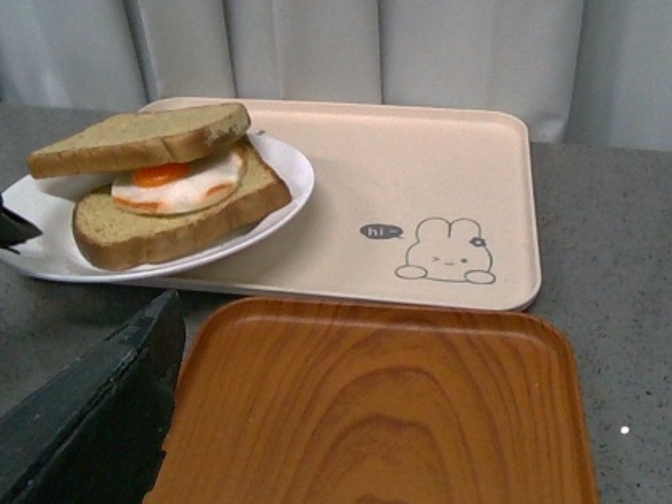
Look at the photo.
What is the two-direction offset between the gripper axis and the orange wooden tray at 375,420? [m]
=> 0.013 meters left; 0.221 meters down
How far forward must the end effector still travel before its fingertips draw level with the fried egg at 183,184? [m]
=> 0.279 meters
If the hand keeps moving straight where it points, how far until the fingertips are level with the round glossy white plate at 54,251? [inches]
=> 11.1 inches
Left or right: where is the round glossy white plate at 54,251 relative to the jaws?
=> left
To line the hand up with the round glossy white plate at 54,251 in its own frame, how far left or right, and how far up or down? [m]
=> 0.241 meters left; 0.210 meters down
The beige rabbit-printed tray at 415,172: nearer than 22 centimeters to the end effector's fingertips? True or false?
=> false
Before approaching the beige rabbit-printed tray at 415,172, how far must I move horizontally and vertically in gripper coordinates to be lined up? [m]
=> 0.017 meters right; 0.211 meters down
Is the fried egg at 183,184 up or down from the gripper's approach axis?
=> down
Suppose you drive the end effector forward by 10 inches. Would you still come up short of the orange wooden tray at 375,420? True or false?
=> false
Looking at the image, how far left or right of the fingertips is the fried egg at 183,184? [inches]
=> 5.5 inches left
